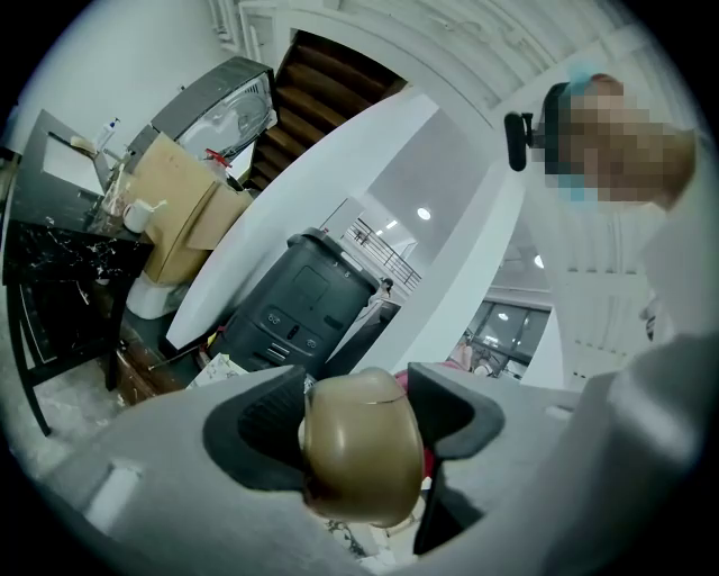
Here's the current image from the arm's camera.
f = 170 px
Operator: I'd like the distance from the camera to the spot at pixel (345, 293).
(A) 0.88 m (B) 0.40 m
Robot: (A) 0.88 m
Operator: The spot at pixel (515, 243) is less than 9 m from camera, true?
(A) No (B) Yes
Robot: (B) Yes
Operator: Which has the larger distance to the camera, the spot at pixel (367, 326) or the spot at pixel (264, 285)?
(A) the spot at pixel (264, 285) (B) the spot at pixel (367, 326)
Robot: (B) the spot at pixel (367, 326)
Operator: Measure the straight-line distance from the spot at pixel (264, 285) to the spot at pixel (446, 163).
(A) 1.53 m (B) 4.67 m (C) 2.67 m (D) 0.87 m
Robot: (B) 4.67 m
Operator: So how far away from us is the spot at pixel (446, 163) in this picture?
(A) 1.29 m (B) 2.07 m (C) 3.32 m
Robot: (C) 3.32 m
